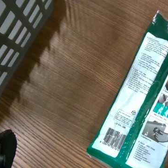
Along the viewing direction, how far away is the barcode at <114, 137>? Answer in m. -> 0.268m.
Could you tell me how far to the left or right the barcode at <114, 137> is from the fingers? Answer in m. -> Right: 0.033m.
